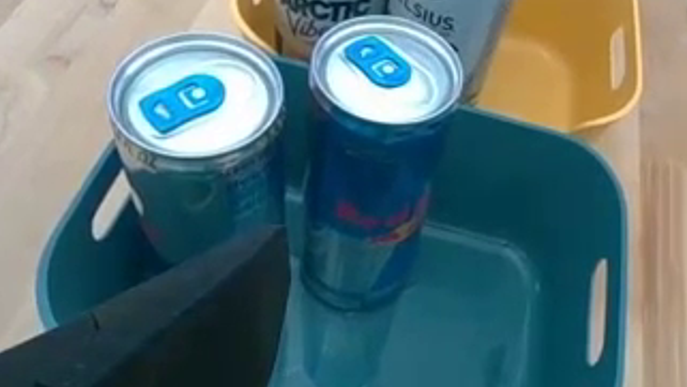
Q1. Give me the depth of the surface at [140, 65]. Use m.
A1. 0.228 m

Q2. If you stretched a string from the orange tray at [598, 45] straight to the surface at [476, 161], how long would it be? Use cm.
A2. 13.5 cm

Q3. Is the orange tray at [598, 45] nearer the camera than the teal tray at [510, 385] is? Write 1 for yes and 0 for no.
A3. 0

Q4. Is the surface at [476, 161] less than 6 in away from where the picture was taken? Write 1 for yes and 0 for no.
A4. 0

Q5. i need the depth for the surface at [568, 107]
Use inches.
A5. 16.0 in

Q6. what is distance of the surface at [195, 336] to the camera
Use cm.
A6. 8.1 cm

